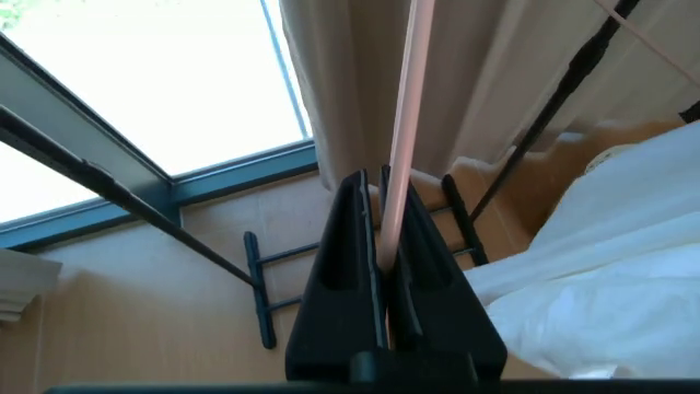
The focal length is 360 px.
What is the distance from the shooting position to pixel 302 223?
1301mm

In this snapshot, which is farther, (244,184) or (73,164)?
(244,184)

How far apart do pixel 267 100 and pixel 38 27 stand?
0.555 meters

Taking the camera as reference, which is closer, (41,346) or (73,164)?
(73,164)

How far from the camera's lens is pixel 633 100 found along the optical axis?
3.569 ft

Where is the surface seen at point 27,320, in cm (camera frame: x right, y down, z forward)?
(-112.3, 42.8, 123.8)

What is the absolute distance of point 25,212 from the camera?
132.7 centimetres

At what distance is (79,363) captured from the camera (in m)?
1.159

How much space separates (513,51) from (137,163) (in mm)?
1127

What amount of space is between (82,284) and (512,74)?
61.50 inches

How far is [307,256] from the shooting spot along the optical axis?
1239 millimetres

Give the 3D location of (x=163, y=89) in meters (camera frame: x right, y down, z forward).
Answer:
(-0.514, -0.305, 0.989)

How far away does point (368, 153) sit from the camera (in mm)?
1092

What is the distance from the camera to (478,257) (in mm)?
1165

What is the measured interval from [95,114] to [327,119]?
0.669m

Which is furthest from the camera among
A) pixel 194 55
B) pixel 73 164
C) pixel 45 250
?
pixel 45 250

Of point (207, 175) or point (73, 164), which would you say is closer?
point (73, 164)

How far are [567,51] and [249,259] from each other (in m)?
1.084

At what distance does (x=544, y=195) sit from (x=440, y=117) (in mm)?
589

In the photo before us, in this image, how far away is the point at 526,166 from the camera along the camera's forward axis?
1307 millimetres

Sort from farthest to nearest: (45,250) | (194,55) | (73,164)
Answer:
(45,250) → (194,55) → (73,164)

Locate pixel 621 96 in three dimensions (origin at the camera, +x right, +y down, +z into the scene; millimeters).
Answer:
(833, -308, 1070)

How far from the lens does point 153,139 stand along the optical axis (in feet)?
3.814
